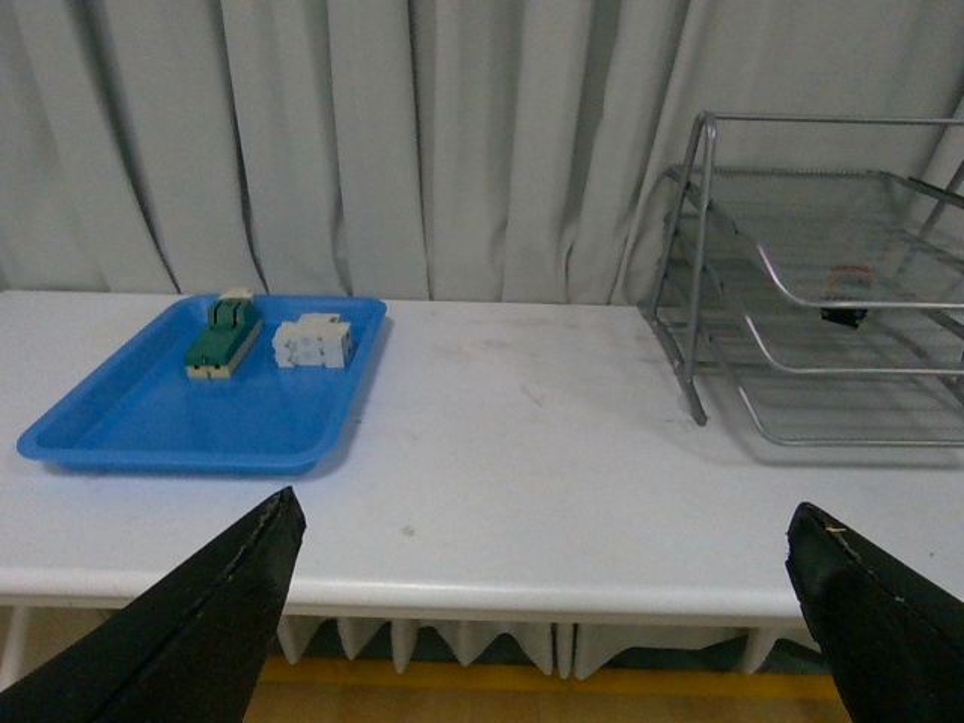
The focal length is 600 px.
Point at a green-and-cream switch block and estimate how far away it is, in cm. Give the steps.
Pixel: (220, 336)
Opposite edges: (203, 329), (248, 351)
Span in the image = √((248 - 203)² + (351 - 329)²) = 50 px
Real span ≈ 5.7 cm
Distance from the camera = focal length · real span / span in the image = 600 · 5.7 / 50 = 68.4 cm
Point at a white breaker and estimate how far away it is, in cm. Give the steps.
Pixel: (312, 341)
Opposite edges: (273, 341), (351, 341)
Span in the image = 351 - 273 = 78 px
Real span ≈ 8.2 cm
Distance from the camera = focal length · real span / span in the image = 600 · 8.2 / 78 = 63.1 cm
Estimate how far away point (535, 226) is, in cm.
72.0
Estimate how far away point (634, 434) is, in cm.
56.2
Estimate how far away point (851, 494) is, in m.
0.495
